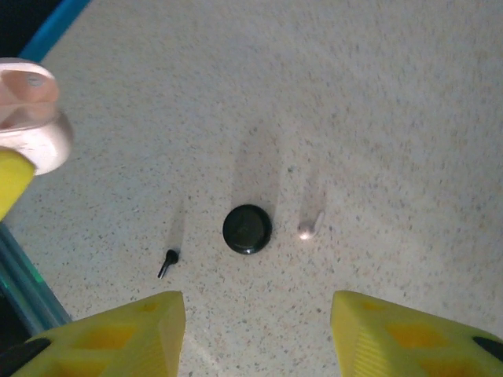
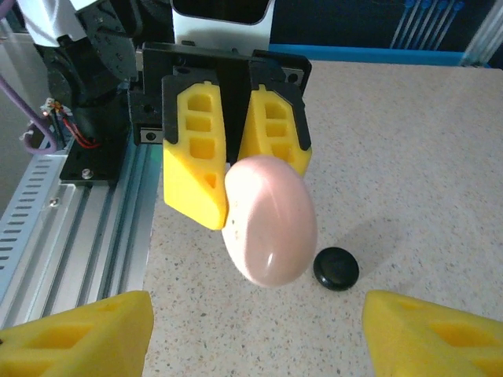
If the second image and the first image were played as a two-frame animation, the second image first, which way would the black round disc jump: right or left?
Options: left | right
left
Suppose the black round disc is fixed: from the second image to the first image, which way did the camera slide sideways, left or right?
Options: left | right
right
